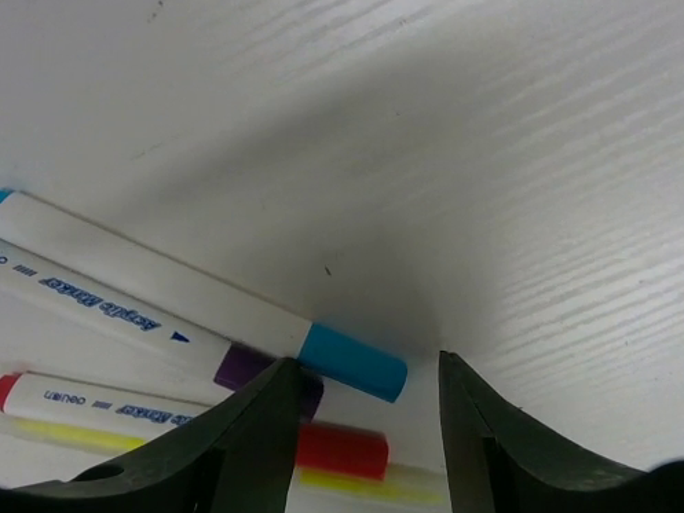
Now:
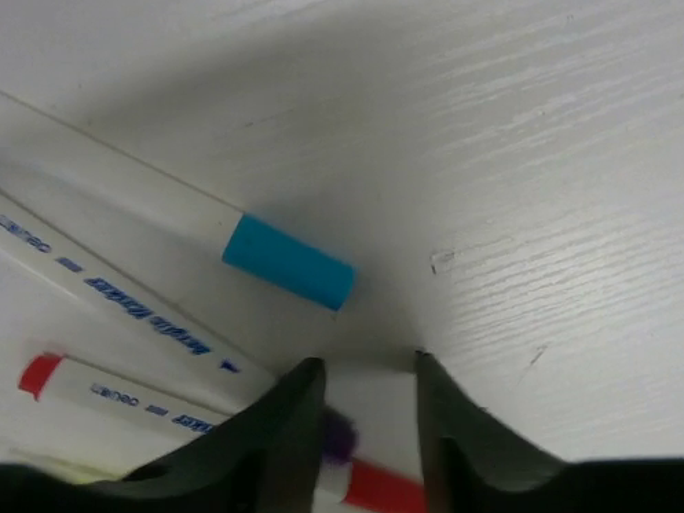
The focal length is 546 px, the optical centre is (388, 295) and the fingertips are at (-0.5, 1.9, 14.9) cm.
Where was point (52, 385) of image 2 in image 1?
[12, 398]
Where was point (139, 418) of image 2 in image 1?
[85, 413]
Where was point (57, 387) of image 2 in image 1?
[15, 398]
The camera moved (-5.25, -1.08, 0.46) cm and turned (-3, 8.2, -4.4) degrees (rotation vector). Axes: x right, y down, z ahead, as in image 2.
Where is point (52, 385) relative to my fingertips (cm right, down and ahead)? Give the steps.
Match in image 1: (12, 398)
Lens distortion: small
Corrected for the turn = (12, 398) rotated by (3, -8.2, 4.4) degrees = (-120, 344)
Disparity in x = -120 - 52 = -172 px
Pixels from centre = -120 - 388 = -508 px
Depth = (focal length * move right - pixels from centre * move ahead) / disparity = (546 * (-5.25) - (-508) * 0.46) / (-172) = (-2866.5 - (-233.68)) / (-172) = -2632.82 / (-172) = 15.3 cm
Right of the camera = (x - centre x) * depth / focal length = (52 - 388) * 15.3 / 546 = -9.4 cm
Down from the camera = (y - centre y) * depth / focal length = (385 - 295) * 15.3 / 546 = 2.5 cm
Offset = (right, down, depth) - fingertips = (-9.4, 2.5, 15.3) - (-0.5, 1.9, 14.9) = (-8.9, 0.6, 0.4) cm
Would the fingertips close on that exact spot? no
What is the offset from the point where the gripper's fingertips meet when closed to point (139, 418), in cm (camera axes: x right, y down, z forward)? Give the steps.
Match in image 1: (85, 413)
Lens distortion: small
Corrected for the turn = (85, 413) rotated by (3, -8.2, 4.4) degrees = (-31, 365)
Disparity in x = -31 - 139 = -170 px
Pixels from centre = -31 - 388 = -419 px
Depth = (focal length * move right - pixels from centre * move ahead) / disparity = (546 * (-5.25) - (-419) * 0.46) / (-170) = (-2866.5 - (-192.74)) / (-170) = -2673.76 / (-170) = 15.7 cm
Right of the camera = (x - centre x) * depth / focal length = (139 - 388) * 15.7 / 546 = -7.2 cm
Down from the camera = (y - centre y) * depth / focal length = (418 - 295) * 15.7 / 546 = 3.5 cm
Offset = (right, down, depth) - fingertips = (-7.2, 3.5, 15.7) - (-0.5, 1.9, 14.9) = (-6.7, 1.6, 0.8) cm
Would the fingertips close on that exact spot? no
